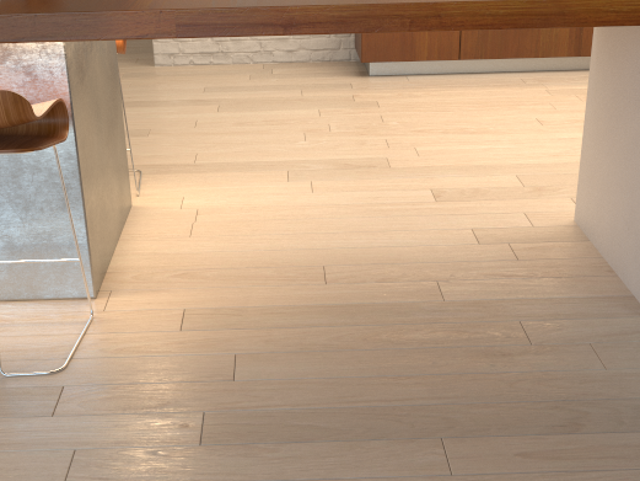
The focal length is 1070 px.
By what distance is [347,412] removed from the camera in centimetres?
272

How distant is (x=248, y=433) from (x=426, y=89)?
13.8ft

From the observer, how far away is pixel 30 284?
3.47m

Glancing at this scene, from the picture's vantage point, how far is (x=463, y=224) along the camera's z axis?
4.15m

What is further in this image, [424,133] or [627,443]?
[424,133]

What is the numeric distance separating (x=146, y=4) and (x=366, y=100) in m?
3.37

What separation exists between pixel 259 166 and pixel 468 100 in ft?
5.63

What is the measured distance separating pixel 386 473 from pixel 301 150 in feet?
9.77

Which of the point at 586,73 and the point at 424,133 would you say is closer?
the point at 424,133

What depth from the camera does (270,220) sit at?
13.9 ft

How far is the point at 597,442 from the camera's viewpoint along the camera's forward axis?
8.38ft

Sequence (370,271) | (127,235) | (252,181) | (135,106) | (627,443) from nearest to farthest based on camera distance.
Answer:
1. (627,443)
2. (370,271)
3. (127,235)
4. (252,181)
5. (135,106)

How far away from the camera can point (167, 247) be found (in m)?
3.95

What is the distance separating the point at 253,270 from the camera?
12.2 ft

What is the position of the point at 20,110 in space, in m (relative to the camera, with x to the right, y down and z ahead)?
(-0.76, -0.32, 2.78)

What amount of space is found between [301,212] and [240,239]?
0.39m

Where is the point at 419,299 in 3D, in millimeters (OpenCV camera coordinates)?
(317, 189, 3441)

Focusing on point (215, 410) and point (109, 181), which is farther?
point (109, 181)

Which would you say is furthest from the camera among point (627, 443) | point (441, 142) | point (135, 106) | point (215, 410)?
point (135, 106)

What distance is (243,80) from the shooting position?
689 cm

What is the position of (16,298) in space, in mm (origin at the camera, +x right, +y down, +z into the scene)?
(-985, 187, 3477)

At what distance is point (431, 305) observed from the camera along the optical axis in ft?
11.1

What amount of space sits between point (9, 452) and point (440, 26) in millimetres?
1550
